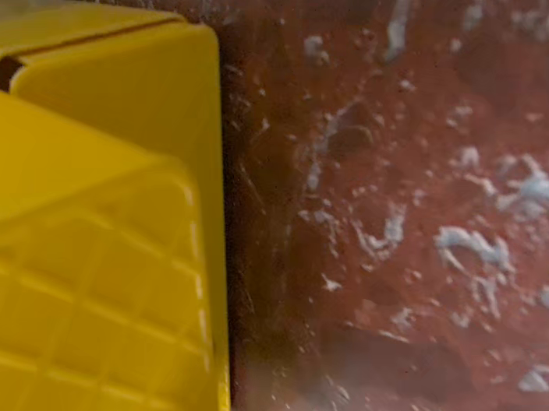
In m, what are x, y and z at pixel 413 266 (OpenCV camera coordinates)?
(0.034, 0.016, 0.150)

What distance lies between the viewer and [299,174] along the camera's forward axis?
6.81 inches

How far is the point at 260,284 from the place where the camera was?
0.674 feet

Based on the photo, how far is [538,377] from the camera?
0.434ft

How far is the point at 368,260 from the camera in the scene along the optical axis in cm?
16.1

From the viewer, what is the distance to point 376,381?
0.564 ft

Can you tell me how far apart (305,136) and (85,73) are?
0.07m

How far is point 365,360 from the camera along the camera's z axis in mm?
173

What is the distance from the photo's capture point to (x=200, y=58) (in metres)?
0.17

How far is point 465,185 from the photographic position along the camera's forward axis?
13.3 centimetres

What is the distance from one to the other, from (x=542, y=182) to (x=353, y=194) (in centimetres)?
4.8

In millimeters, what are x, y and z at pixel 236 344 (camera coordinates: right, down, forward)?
(-18, 58, 233)

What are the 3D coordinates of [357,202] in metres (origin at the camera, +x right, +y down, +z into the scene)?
(0.021, 0.000, 0.158)

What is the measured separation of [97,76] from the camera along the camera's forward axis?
0.15 meters
